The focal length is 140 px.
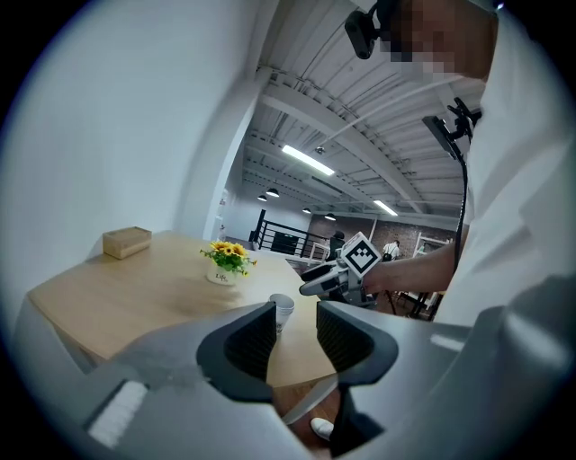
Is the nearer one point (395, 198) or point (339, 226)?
point (395, 198)

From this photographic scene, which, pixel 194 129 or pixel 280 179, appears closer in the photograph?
pixel 194 129

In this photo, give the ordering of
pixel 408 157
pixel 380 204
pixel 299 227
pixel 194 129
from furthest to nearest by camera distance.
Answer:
1. pixel 299 227
2. pixel 380 204
3. pixel 408 157
4. pixel 194 129

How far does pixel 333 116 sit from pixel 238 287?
247.8 cm

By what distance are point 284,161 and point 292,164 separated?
229 millimetres

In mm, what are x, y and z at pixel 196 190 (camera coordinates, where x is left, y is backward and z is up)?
(918, -1144, 416)

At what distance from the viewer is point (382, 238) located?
13.999 ft

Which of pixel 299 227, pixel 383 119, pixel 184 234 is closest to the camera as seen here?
pixel 184 234

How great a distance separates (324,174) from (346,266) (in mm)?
4166

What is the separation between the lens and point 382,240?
428.0 cm

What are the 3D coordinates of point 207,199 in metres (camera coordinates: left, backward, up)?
(0.821, -1.203, 0.322)

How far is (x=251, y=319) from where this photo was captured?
0.250 ft

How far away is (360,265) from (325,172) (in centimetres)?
286.6

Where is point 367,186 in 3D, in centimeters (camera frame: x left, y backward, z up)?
(-236.2, -372.7, 141.5)

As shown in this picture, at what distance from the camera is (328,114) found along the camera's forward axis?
1.631 m

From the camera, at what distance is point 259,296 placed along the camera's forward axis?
1.659 feet

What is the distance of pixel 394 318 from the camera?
62 mm

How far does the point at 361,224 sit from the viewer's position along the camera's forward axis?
496.3cm

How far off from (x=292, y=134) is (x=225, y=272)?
312.7 centimetres

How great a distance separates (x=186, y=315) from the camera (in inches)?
10.98

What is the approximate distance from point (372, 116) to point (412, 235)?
3548mm

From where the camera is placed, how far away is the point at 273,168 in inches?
175.91

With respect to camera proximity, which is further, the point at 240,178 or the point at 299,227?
the point at 299,227
